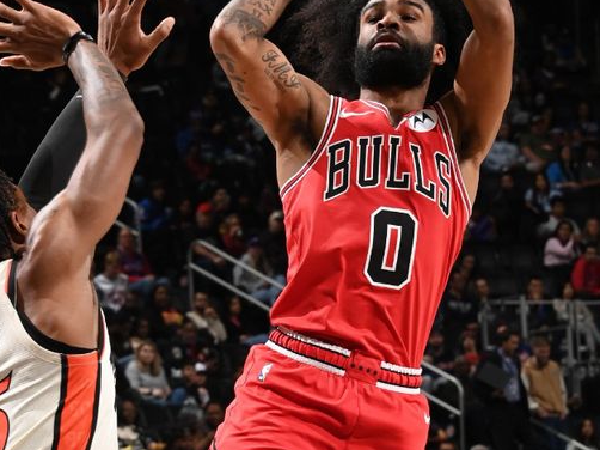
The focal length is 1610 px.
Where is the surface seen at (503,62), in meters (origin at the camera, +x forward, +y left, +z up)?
(4.96, -0.63, 0.50)

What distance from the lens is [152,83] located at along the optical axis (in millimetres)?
17707

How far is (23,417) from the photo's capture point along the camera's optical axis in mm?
3620

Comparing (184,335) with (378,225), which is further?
(184,335)

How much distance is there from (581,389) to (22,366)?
1142cm

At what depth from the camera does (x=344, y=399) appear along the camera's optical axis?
4575 millimetres

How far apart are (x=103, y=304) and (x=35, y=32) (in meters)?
9.04

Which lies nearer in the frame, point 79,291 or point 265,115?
point 79,291

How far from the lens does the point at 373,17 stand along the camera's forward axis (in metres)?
5.08

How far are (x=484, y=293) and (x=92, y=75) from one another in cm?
1090

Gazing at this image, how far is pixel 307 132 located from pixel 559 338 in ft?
33.0

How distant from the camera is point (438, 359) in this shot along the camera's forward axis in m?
13.6

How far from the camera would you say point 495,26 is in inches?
193

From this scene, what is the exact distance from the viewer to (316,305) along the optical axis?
469cm

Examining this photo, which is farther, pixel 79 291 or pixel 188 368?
pixel 188 368

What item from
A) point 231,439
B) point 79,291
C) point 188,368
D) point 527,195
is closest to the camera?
point 79,291

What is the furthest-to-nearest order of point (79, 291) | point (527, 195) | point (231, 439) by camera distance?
point (527, 195) > point (231, 439) > point (79, 291)

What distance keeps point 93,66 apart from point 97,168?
33 cm

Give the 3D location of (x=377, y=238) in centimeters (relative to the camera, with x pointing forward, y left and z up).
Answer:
(468, -22, -4)

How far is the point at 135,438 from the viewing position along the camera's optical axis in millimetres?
11140

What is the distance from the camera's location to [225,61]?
486cm

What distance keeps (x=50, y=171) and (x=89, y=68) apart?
19.4 inches

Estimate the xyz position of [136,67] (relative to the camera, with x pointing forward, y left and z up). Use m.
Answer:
(4.22, 0.43, 0.41)
